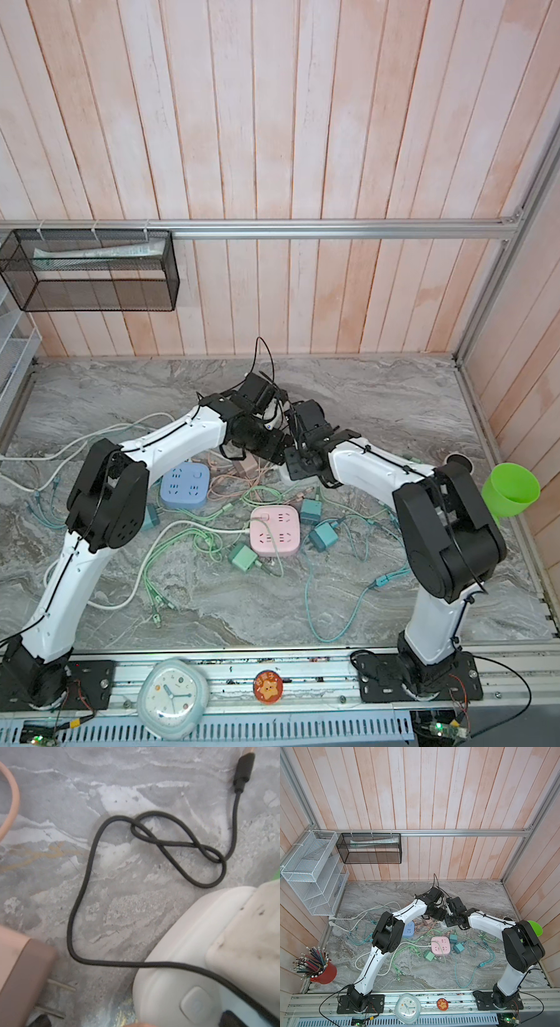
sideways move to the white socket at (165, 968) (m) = 0.015 right
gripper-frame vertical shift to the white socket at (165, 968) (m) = 0.024 up
